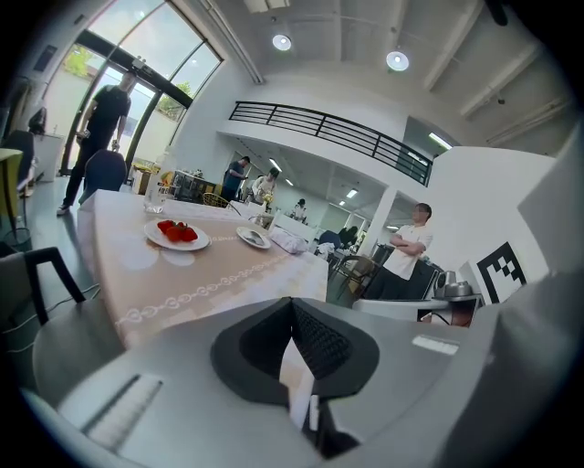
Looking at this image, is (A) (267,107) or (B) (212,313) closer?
(B) (212,313)

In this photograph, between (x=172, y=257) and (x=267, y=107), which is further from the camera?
(x=267, y=107)

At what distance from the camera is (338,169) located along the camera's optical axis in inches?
144.17

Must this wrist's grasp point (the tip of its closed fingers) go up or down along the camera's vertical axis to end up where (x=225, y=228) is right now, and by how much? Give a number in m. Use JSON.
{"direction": "up", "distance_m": 0.068}

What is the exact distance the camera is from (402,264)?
112.7 centimetres

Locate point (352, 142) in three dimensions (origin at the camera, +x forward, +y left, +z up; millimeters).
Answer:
(2884, -1500, 2212)

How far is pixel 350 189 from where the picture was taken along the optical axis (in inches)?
169.08

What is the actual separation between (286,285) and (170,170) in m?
0.443

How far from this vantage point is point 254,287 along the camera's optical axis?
24.9 centimetres

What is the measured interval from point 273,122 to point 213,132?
186.6cm

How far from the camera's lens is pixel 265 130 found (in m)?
3.256

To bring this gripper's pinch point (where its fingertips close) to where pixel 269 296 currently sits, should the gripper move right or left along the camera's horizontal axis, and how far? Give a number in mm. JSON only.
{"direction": "left", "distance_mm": 49}

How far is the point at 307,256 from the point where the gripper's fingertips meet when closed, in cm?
50.7

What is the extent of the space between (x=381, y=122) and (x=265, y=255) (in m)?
4.357

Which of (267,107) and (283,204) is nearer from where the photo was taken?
(267,107)

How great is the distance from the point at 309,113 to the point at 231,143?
283.9 cm

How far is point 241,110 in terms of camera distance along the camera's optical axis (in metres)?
3.418

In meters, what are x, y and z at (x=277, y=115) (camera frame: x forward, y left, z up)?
(3.241, 0.395, 3.319)

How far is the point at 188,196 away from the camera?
2.661 metres

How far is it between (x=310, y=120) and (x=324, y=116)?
1.238ft

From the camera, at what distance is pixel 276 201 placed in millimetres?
5638

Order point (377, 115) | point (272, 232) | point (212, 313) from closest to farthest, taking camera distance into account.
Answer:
point (212, 313) < point (272, 232) < point (377, 115)

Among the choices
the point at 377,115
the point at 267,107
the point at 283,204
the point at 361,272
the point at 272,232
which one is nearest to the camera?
the point at 272,232

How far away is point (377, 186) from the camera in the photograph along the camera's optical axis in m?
3.450

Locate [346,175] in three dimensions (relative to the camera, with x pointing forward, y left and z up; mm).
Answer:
(3783, -1623, 1666)

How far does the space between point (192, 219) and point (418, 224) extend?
5.744 feet

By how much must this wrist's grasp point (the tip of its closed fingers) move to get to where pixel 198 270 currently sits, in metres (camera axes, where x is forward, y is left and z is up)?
(0.105, 0.175, -0.015)
